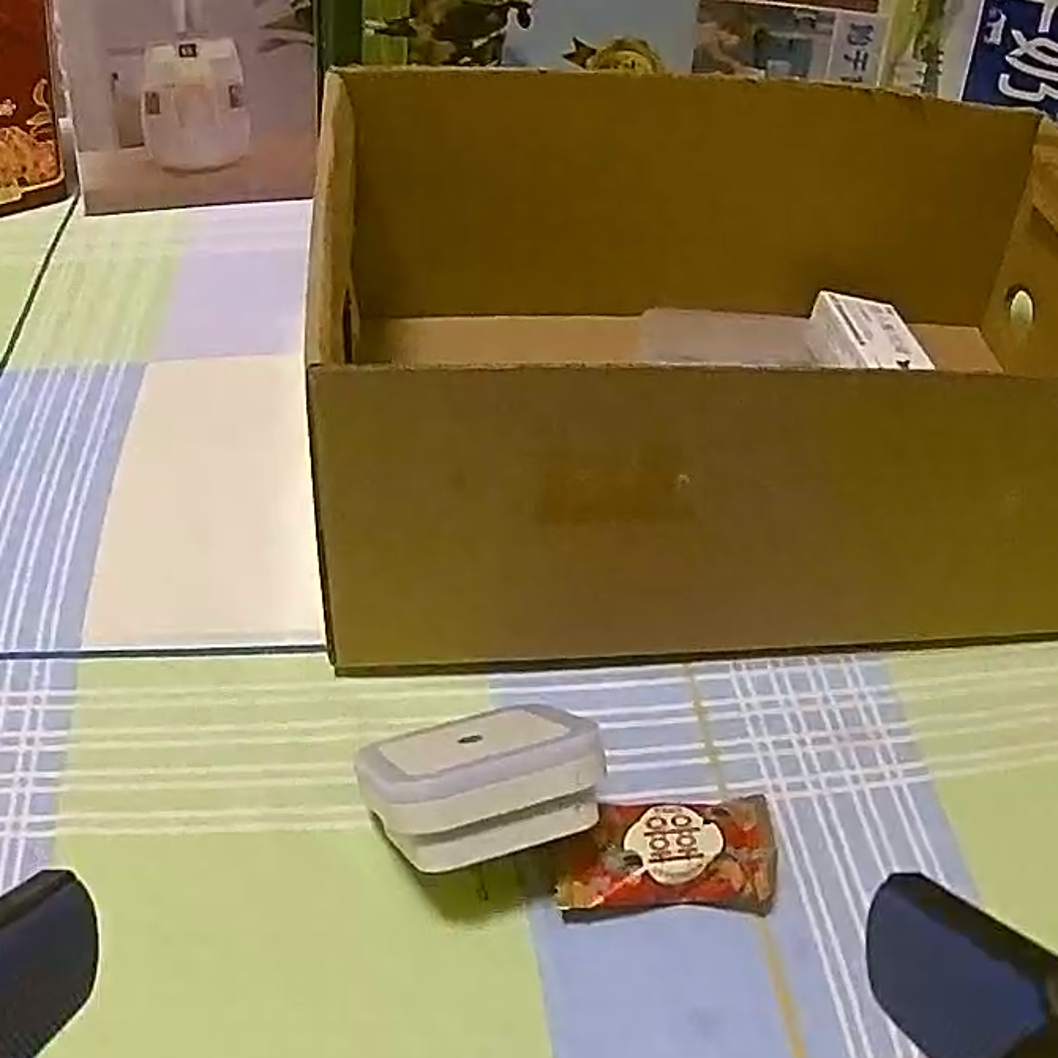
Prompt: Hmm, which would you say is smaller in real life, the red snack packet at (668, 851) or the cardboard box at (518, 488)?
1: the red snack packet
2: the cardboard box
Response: 1

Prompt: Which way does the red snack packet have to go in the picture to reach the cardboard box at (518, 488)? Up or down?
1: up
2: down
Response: 1

